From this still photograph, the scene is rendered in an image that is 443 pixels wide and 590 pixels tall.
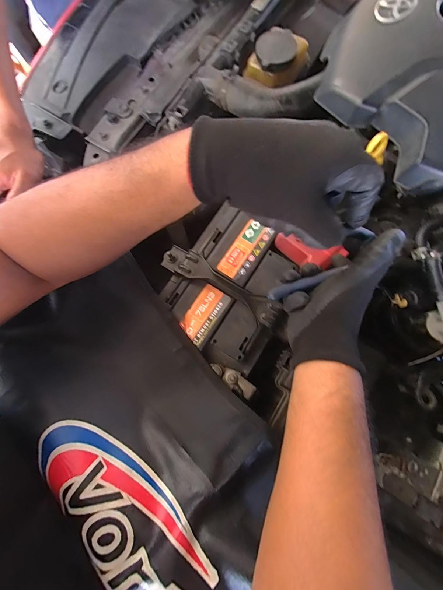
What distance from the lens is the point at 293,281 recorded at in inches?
11.65

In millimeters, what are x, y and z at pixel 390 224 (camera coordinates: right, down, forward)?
(302, -126, 458)

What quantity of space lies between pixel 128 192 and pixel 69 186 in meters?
0.052

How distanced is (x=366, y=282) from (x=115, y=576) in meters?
0.323

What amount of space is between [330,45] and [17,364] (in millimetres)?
640

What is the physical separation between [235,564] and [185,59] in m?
0.697

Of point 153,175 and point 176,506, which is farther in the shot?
point 176,506

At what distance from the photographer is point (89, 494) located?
23.3cm

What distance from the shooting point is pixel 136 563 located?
214 mm

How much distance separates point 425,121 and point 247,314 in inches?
12.99

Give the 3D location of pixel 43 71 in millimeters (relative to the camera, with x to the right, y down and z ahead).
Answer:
(-329, -415, 475)

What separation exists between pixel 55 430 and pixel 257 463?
20.9 cm

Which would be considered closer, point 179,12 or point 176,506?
point 176,506

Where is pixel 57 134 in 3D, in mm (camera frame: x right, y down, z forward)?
(-276, -270, 432)

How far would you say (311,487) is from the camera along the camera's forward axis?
17.4 cm

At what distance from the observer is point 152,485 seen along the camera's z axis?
0.820 feet

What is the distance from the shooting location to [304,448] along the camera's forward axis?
0.191 m

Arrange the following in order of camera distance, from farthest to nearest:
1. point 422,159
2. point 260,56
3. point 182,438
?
point 260,56 > point 422,159 > point 182,438

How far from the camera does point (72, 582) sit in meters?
0.204

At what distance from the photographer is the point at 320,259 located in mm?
346

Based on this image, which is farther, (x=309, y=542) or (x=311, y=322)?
(x=311, y=322)

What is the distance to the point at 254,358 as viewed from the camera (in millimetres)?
362

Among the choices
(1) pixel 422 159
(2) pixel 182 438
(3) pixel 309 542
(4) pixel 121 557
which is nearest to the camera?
(3) pixel 309 542
